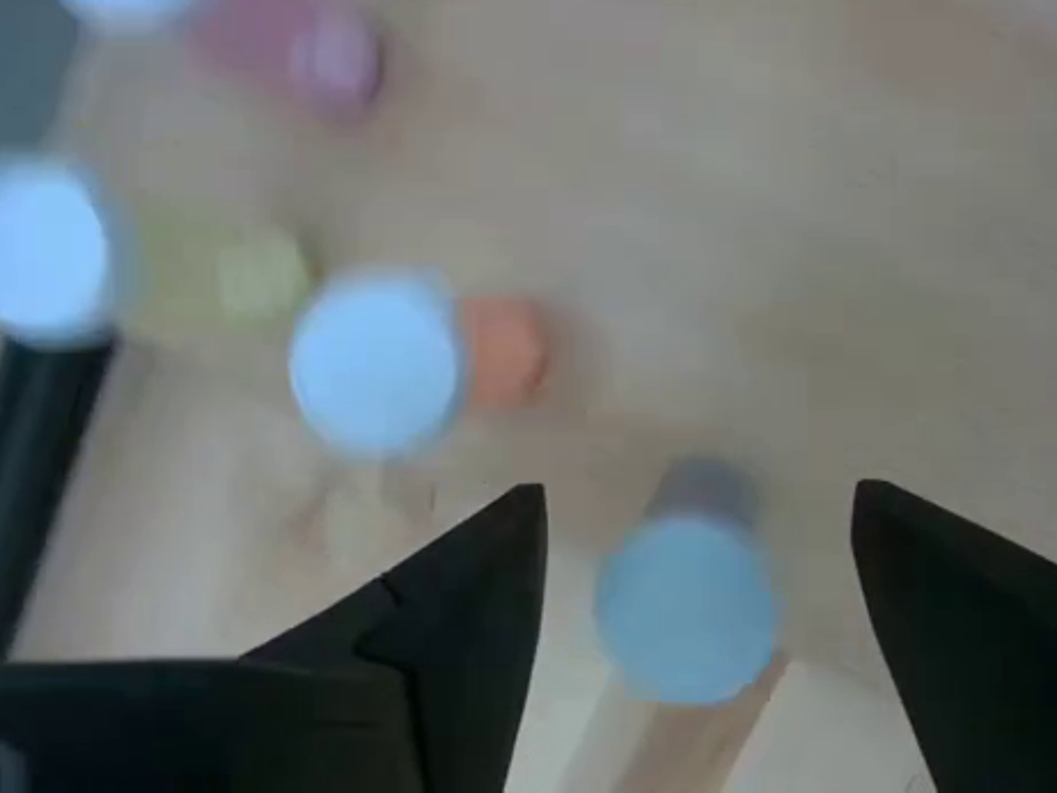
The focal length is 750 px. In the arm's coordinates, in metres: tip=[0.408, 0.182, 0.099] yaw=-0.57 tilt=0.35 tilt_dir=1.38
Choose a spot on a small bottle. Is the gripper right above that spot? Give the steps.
Small bottle: pixel (682, 601)
Where the gripper would land: (699, 517)
Gap right in the image ≈ -0.002 m
Gap up in the image ≈ -0.011 m
Image right, in the arm's axes = (cos(yaw), sin(yaw)) = (cos(-0.57), sin(-0.57)) = (0.842, -0.540)
Image up, in the arm's axes = (-sin(yaw), cos(yaw)) = (0.540, 0.842)
Move = gap right × image right + gap up × image up = -0.002 × (0.842, -0.540) + (-0.011) × (0.540, 0.842) = (-0.008, -0.008) m
New position = tip + move = (0.408, 0.182) + (-0.008, -0.008) = (0.400, 0.174) m
Distance to move = √((-0.008)² + (-0.008)²) = 0.011 m
Lined up (within 0.02 m)? 0.011 < 0.02, so yes
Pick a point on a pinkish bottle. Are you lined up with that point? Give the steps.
Pinkish bottle: pixel (273, 28)
Where the gripper would land: (699, 517)
Gap right in the image ≈ -0.077 m
Gap up in the image ≈ 0.083 m
Image right, in the arm's axes = (cos(yaw), sin(yaw)) = (cos(-0.57), sin(-0.57)) = (0.842, -0.540)
Image up, in the arm's axes = (-sin(yaw), cos(yaw)) = (0.540, 0.842)
Move = gap right × image right + gap up × image up = -0.077 × (0.842, -0.540) + 0.083 × (0.540, 0.842) = (-0.020, 0.111) m
New position = tip + move = (0.408, 0.182) + (-0.020, 0.111) = (0.388, 0.293) m
Distance to move = √((-0.020)² + 0.111²) = 0.113 m
Lined up (within 0.02 m)? 0.113 ≥ 0.02, so no
